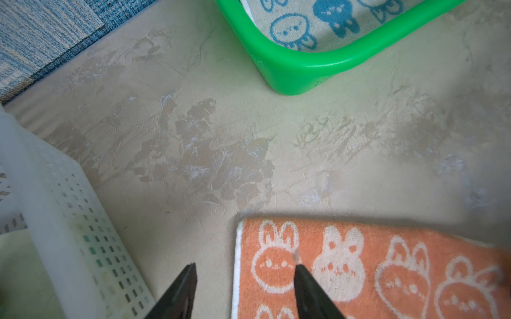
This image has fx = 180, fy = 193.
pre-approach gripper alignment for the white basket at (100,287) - 3.8 inches to the left, 1.6 inches down.
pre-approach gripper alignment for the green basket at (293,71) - 1.4 inches to the right, 3.1 inches up.
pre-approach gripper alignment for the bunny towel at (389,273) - 5.3 inches to the right, 3.1 inches down.
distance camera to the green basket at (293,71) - 5.0 inches.
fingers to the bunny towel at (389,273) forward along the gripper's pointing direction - 1.6 inches.
